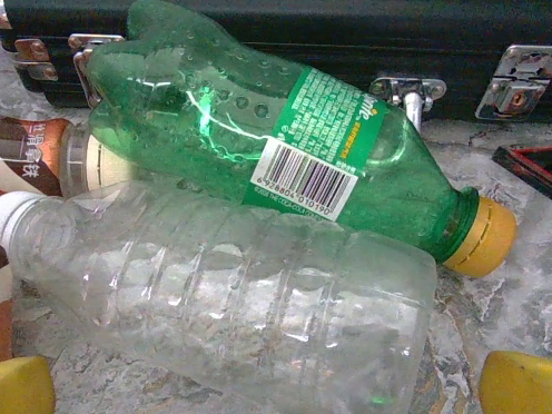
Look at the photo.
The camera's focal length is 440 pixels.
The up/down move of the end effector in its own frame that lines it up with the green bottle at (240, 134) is 3.4 cm up.
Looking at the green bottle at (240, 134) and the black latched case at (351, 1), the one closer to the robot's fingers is the green bottle.
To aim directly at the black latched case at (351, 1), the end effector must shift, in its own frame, up.
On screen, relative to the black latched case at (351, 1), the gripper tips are lower.
